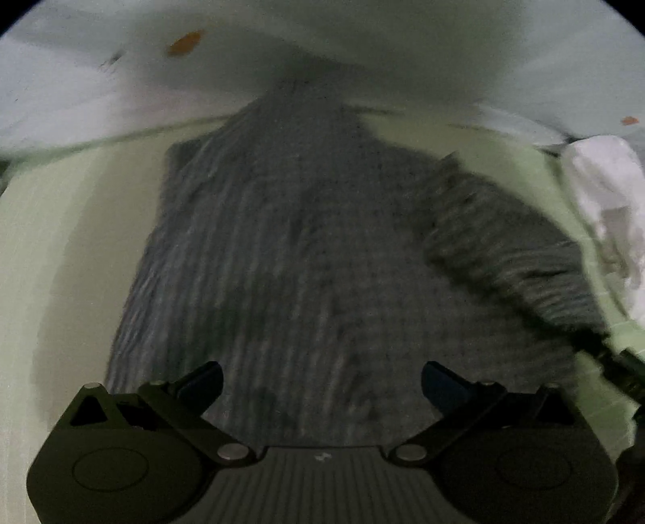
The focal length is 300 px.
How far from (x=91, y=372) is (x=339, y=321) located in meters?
0.198

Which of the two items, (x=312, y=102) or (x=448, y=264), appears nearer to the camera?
(x=448, y=264)

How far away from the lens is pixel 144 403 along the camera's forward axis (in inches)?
2.95

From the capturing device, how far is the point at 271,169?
0.815 feet

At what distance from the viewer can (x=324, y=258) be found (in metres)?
0.213

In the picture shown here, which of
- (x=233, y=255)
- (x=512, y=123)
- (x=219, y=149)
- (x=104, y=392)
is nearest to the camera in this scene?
(x=104, y=392)

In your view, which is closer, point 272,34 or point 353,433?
point 353,433

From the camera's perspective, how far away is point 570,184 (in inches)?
14.62

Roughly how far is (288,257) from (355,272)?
48mm

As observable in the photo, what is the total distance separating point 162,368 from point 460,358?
200 millimetres

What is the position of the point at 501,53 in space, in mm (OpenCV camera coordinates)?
(261, -338, 297)

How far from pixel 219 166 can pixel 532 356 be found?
1.039 ft

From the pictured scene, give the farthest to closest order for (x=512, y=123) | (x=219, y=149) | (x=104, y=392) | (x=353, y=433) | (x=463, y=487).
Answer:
(x=512, y=123) > (x=219, y=149) > (x=353, y=433) > (x=104, y=392) > (x=463, y=487)

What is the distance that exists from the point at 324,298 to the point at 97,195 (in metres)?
0.290

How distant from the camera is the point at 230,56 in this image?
1.063ft

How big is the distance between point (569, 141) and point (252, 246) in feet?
2.138

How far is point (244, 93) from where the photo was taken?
0.364 meters

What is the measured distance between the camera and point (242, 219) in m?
0.219

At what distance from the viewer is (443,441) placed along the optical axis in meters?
0.060

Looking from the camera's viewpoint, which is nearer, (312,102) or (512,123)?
(312,102)

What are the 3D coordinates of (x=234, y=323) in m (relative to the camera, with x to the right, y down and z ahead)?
(-0.058, 0.029, 0.182)

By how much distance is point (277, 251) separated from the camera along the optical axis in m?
0.208

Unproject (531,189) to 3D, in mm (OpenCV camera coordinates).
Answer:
(293, -128, 347)
